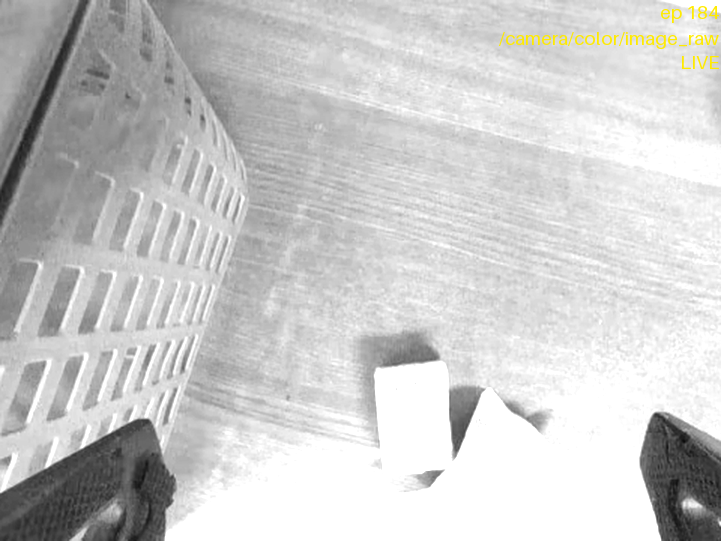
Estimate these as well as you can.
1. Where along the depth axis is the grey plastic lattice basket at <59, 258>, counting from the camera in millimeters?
178 millimetres.
